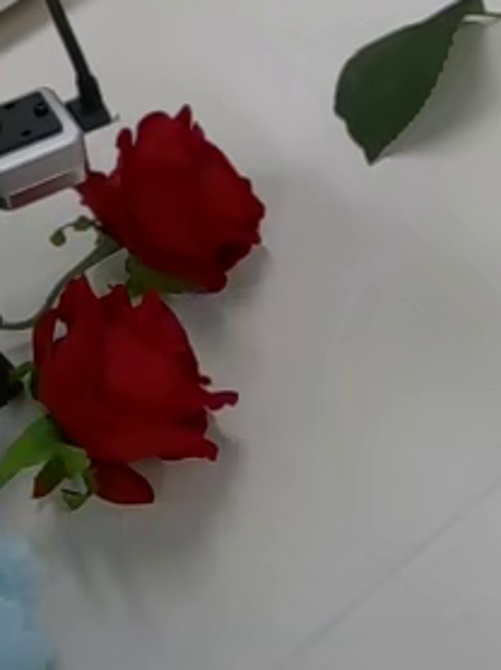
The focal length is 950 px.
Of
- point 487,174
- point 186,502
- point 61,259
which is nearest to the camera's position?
point 186,502

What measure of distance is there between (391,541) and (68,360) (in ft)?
0.434

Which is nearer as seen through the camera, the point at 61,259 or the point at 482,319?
the point at 482,319

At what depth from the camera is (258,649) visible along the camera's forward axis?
33.9 cm

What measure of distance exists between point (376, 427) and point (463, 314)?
60 millimetres

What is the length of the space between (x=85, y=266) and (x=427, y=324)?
0.562ft

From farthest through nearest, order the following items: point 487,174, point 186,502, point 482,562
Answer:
point 487,174 → point 186,502 → point 482,562

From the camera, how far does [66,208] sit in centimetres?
49.8

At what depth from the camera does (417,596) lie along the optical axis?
334 mm

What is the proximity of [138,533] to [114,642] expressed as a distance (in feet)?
0.134

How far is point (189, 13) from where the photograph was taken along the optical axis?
0.567m

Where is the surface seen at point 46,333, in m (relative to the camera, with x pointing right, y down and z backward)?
(-0.083, -0.001, -0.383)

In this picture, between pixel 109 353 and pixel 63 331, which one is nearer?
pixel 109 353

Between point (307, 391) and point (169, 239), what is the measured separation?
3.41 inches

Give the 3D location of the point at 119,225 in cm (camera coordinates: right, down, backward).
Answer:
(-5.7, -4.8, -40.7)

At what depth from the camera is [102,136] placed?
20.61 inches

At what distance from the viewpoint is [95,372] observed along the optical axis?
34.7 centimetres

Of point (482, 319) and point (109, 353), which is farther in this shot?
point (482, 319)

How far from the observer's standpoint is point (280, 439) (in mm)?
382

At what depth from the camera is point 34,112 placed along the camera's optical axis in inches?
14.48

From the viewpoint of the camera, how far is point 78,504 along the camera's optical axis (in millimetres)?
375

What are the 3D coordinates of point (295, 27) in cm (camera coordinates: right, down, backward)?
(2.6, -17.6, -52.7)

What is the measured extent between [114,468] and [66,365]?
0.048 m
